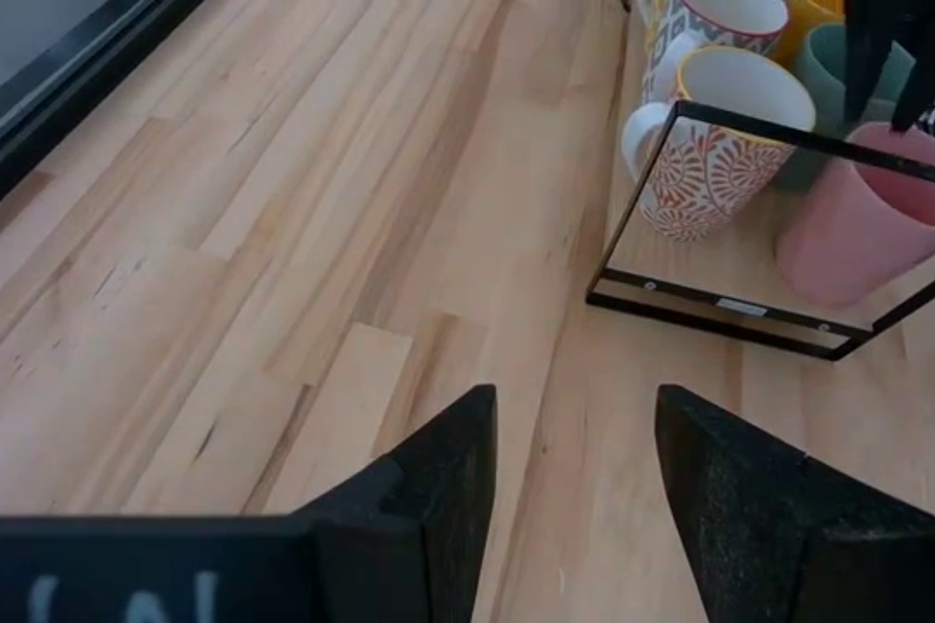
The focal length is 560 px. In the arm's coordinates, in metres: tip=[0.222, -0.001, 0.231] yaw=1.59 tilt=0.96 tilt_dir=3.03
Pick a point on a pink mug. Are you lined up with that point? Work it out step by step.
Pink mug: pixel (883, 217)
Where the gripper would land, going straight down: (474, 599)
Offset right in the picture ≈ 0.209 m
Offset up in the picture ≈ 0.180 m
Picture right, in the arm's axes = (cos(yaw), sin(yaw)) = (cos(1.59), sin(1.59)) = (-0.019, 1.000)
Picture up, in the arm's axes = (-sin(yaw), cos(yaw)) = (-1.000, -0.019)
Move = offset right · picture right + offset up · picture up = 0.209 · (-0.019, 1.000) + 0.180 · (-1.000, -0.019) = (-0.184, 0.206) m
Goal = tip + move = (0.222, -0.001) + (-0.184, 0.206) = (0.038, 0.205) m
Length of the move = √((-0.184)² + 0.206²) = 0.276 m
Lined up (within 0.02 m)? 0.276 ≥ 0.02, so no
